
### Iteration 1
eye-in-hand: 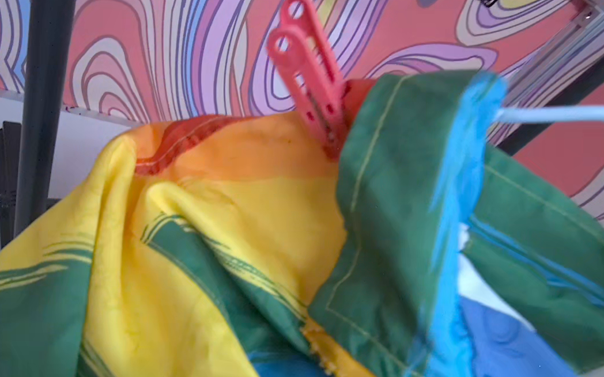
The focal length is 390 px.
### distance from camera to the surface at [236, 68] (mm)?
That's 650 mm.

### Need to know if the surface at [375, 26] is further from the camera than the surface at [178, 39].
Yep.


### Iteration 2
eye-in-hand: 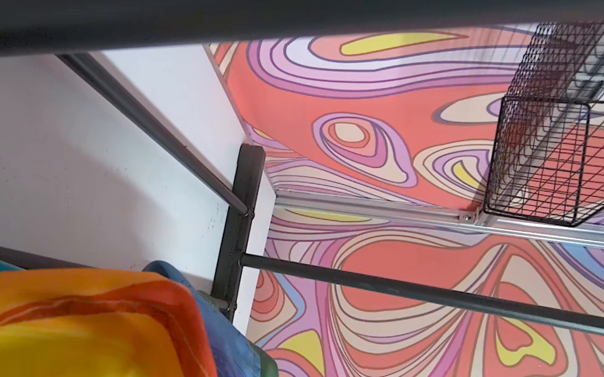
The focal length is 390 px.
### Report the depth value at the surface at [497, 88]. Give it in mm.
Depth: 624 mm.

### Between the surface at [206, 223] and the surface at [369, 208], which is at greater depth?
Looks like the surface at [369, 208].

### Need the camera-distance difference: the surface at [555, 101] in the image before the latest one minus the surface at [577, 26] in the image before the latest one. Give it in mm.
About -284 mm.

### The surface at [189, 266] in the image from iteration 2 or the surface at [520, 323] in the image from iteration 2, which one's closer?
That would be the surface at [189, 266] in the image from iteration 2.

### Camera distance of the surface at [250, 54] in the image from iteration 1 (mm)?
Looks like 647 mm.

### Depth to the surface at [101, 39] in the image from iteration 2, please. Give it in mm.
Roughly 100 mm.

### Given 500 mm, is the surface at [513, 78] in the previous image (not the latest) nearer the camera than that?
Nope.

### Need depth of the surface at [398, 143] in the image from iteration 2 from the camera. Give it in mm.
The surface at [398, 143] in the image from iteration 2 sits about 770 mm away.

